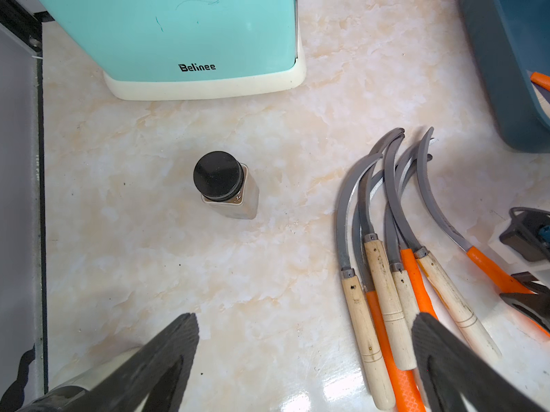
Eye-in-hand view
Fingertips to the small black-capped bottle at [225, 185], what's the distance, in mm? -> 143 mm
